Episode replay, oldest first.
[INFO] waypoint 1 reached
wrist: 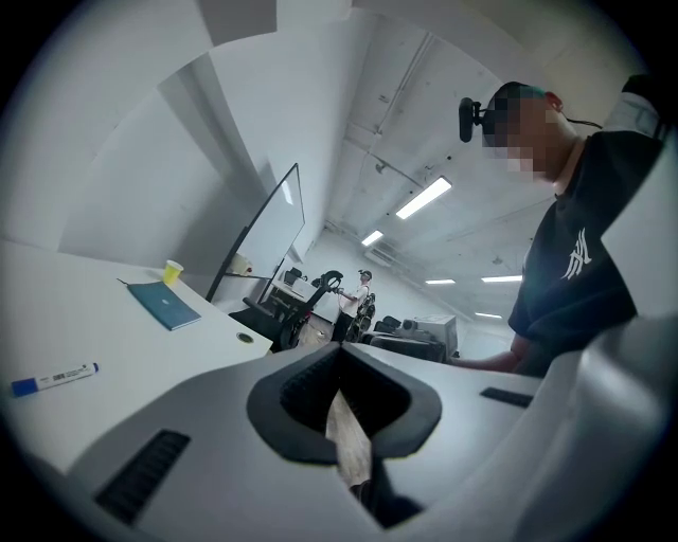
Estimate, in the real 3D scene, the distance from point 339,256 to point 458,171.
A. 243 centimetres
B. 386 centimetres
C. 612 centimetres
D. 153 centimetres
B
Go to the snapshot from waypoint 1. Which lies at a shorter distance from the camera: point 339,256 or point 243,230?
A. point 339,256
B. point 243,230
B
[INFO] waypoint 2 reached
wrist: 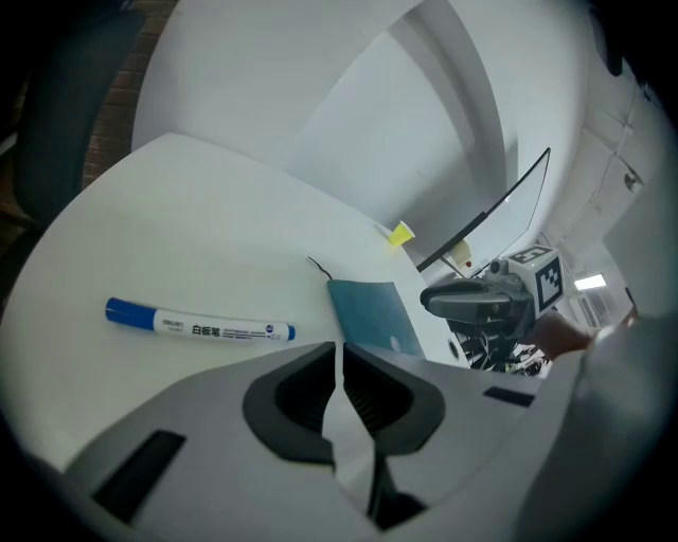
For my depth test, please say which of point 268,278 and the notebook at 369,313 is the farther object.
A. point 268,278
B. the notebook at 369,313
B
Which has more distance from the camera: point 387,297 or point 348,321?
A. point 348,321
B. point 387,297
B
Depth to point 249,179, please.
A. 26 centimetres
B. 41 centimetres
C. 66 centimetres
A
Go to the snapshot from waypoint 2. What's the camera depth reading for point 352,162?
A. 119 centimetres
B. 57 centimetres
B
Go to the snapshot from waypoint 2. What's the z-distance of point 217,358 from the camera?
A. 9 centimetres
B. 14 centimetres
A
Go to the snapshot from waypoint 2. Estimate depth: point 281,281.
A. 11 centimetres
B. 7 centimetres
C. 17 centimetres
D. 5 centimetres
C
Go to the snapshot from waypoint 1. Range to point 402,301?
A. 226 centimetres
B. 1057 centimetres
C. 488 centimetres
C
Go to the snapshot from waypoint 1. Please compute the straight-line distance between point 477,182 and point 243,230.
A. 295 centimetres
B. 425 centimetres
A
